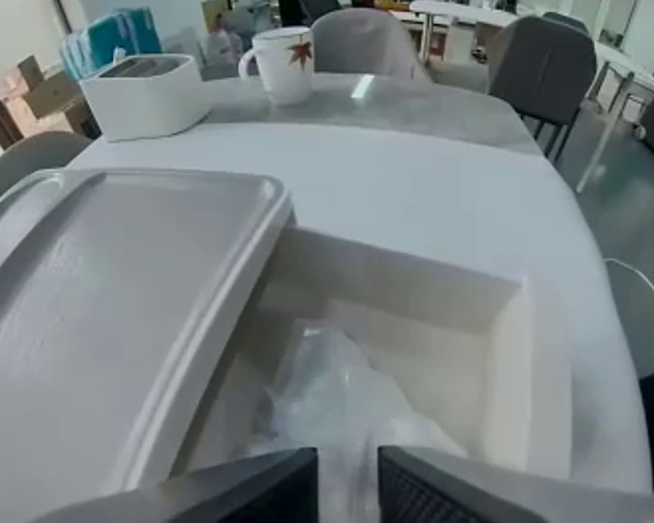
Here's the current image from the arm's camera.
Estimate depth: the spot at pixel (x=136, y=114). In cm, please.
roughly 32.9 cm
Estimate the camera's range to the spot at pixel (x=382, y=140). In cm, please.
roughly 31.1 cm
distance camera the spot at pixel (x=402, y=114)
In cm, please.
roughly 35.5 cm
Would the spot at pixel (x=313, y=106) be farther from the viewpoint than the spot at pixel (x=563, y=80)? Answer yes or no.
no
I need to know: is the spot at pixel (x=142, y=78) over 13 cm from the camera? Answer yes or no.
yes
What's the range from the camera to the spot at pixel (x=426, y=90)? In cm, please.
roughly 41.0 cm
